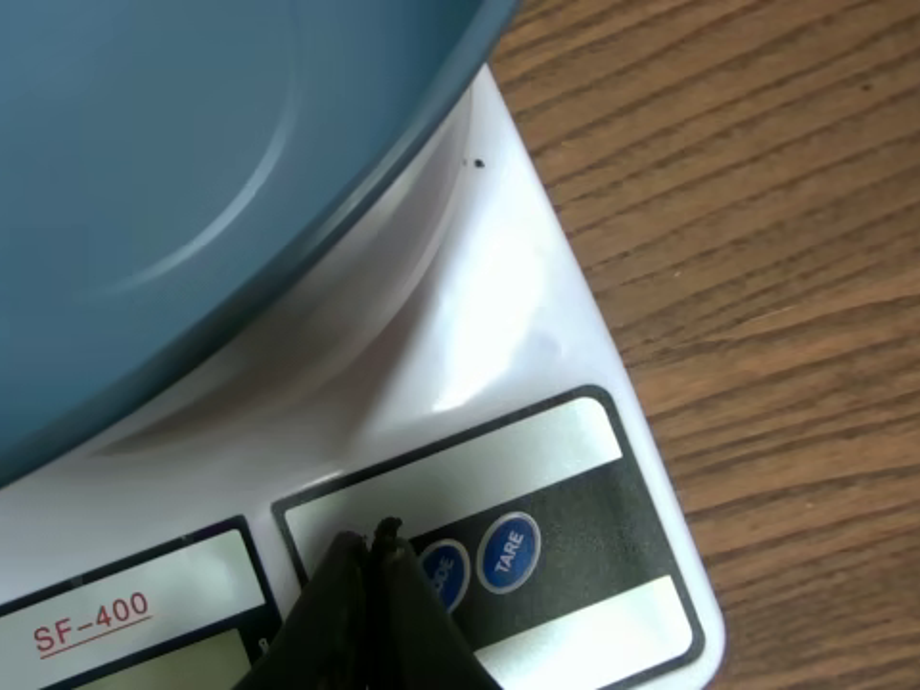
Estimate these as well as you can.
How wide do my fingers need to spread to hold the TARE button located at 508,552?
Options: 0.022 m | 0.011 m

0.011 m

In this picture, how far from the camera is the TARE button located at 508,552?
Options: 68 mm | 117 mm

117 mm

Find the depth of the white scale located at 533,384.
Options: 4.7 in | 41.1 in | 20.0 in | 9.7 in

4.7 in

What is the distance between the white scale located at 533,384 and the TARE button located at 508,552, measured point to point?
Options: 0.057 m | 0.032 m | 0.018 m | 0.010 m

0.032 m

